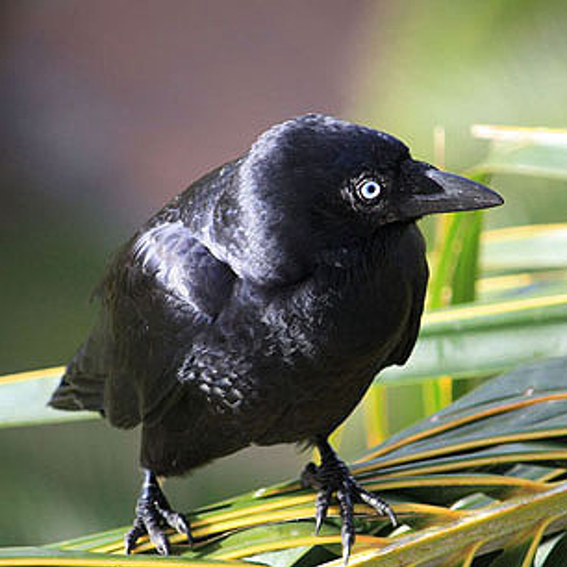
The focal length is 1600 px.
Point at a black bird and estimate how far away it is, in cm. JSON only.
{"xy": [265, 308], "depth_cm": 87.3}
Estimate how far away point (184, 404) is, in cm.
96.0
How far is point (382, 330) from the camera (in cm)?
87.8
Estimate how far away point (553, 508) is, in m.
0.78
